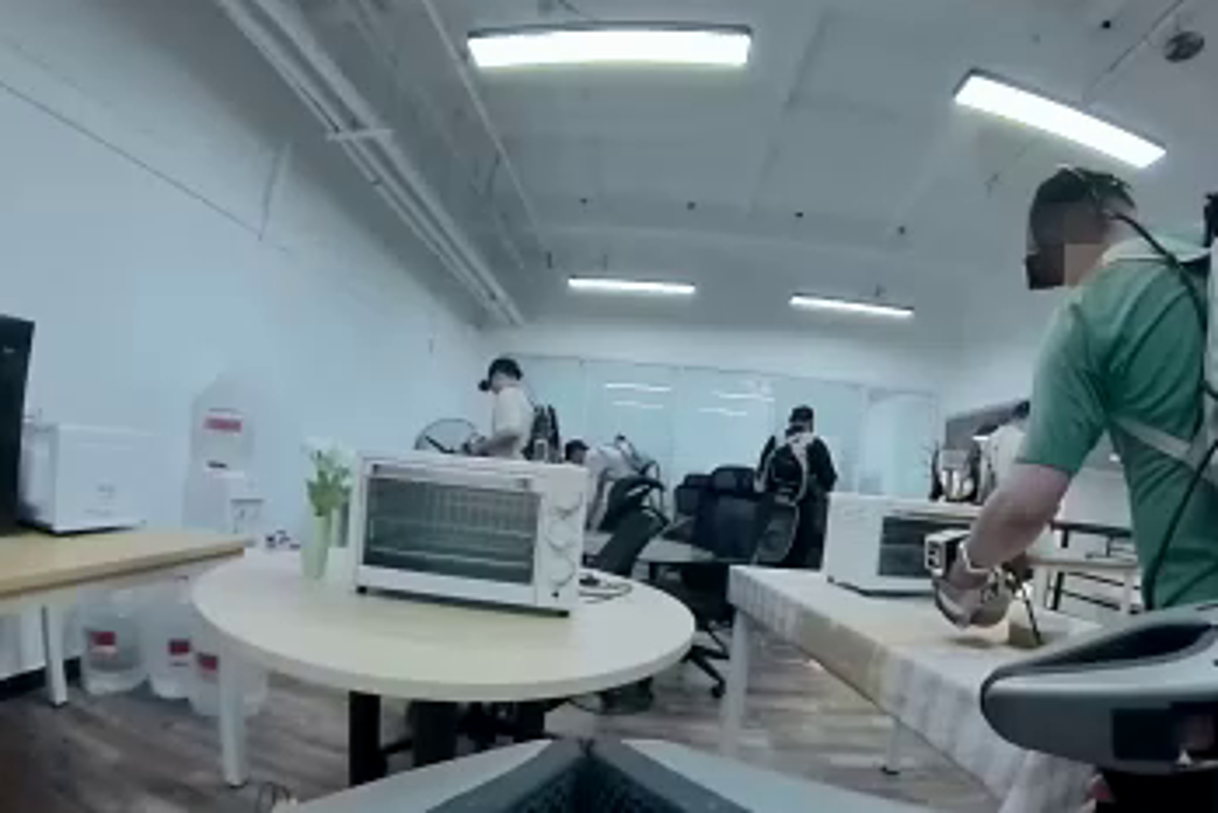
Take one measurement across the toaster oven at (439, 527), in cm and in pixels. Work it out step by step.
Actual size: about 46.0 cm
Edges: (350, 519), (580, 542)
Apparent size = sqrt((580 - 350)^2 + (542 - 519)^2) = 231 px
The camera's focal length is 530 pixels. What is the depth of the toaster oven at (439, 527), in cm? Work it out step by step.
Distance = focal length * actual size / apparent size = 530 * 46.0 / 231 = 105.5 cm
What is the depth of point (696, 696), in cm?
275.2
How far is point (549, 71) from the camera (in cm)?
349.4
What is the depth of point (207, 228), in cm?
229.0
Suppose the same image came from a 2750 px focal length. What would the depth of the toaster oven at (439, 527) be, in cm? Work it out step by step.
Distance = focal length * actual size / apparent size = 2750 * 46.0 / 231 = 547.6 cm
